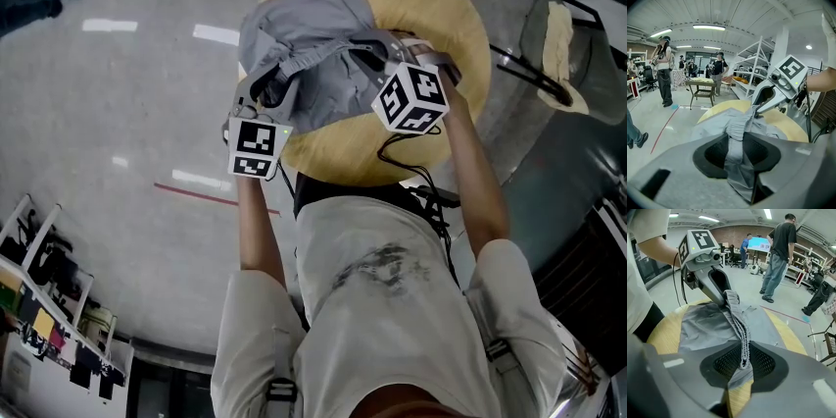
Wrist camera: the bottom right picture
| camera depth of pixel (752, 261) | 3.28 m |
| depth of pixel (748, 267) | 3.13 m |
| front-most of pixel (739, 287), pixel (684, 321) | Pixel (684, 321) |
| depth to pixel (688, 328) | 0.20 m |
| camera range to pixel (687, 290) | 1.75 m |
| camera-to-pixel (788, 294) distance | 1.55 m |
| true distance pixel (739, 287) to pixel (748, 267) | 2.38 m |
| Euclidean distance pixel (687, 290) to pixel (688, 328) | 2.02 m |
